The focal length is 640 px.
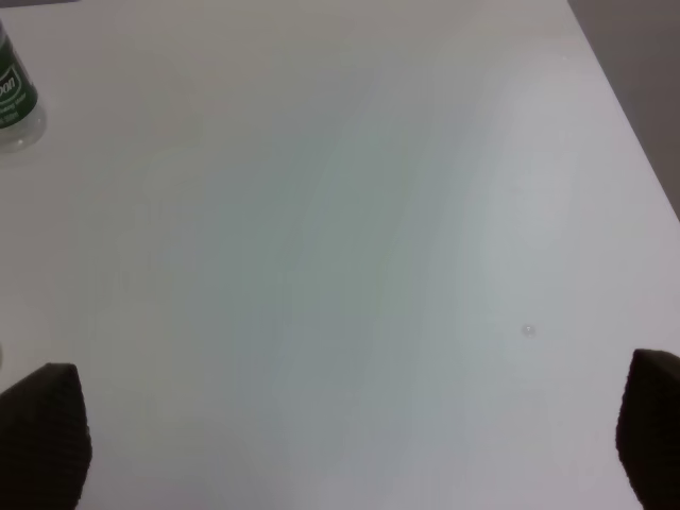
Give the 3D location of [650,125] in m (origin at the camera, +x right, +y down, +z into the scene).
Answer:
(0.407, -0.173, 0.841)

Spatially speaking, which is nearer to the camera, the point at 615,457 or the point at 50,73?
the point at 615,457

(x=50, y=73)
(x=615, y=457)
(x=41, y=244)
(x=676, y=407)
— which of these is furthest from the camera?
(x=50, y=73)

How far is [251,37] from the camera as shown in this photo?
55.0 centimetres

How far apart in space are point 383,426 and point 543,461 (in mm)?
84

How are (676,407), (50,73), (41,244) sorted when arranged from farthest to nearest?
1. (50,73)
2. (41,244)
3. (676,407)

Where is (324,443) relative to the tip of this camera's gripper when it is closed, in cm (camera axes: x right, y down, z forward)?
(-1.1, 6.6, 21.8)

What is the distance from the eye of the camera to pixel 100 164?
0.460 metres

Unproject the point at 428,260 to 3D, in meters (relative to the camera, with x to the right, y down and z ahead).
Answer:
(0.059, 0.001, 0.410)

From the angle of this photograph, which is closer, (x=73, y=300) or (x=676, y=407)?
(x=676, y=407)

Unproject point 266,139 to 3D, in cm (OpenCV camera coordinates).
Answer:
(-5.3, -8.9, 47.6)

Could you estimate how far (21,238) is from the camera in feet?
1.376

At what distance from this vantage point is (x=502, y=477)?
0.328 metres

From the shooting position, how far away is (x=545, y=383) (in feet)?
1.180

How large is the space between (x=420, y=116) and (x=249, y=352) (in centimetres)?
23.3

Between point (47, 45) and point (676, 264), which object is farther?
point (47, 45)

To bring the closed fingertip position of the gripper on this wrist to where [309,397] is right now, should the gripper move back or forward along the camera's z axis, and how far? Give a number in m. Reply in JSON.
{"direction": "forward", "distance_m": 0.234}

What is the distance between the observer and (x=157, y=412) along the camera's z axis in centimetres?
34.8

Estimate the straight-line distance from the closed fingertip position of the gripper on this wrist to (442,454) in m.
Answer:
0.232

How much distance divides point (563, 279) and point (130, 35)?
0.406m

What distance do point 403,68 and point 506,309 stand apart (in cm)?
23.7

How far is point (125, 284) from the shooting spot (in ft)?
1.307

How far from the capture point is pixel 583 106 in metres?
0.498

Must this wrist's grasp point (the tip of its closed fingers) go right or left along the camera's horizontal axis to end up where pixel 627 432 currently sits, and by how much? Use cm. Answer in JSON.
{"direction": "right", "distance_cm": 4.9}

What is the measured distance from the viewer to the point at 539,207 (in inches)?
17.21

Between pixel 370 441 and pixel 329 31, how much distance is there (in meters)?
0.366

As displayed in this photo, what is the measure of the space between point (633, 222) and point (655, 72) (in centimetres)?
44.6
